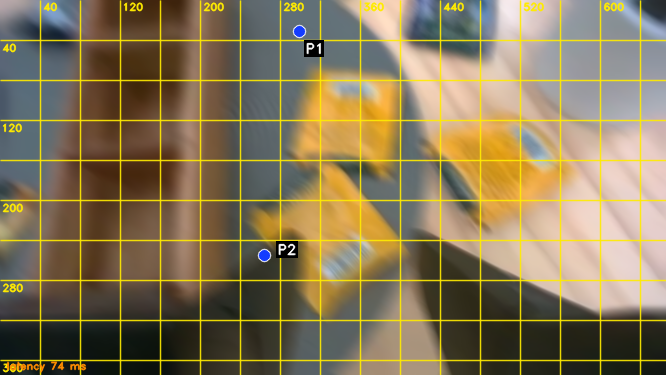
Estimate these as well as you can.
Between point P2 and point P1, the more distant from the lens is point P1.
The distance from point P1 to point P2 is 22.8 cm.
